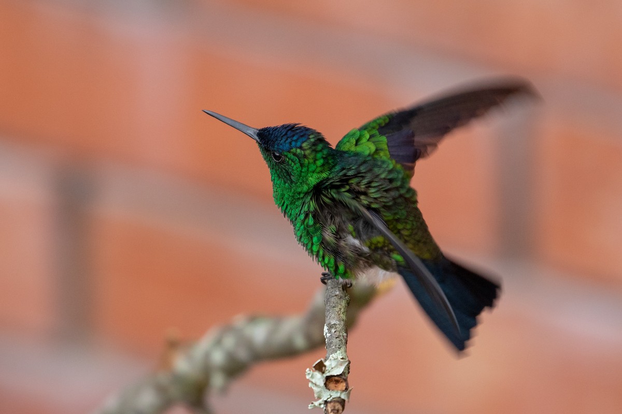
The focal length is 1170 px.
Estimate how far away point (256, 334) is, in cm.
33.1
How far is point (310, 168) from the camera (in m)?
0.318
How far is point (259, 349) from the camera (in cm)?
33.1
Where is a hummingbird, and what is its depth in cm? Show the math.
Pixel: (380, 201)
Edge pixels: (211, 111), (484, 307)
Apparent span = √((484 - 211)² + (307 - 111)²) = 336 px
Actual span ≈ 9.3 cm
Depth = focal length · actual span / apparent span = 1170 · 9.3 / 336 = 32.4 cm
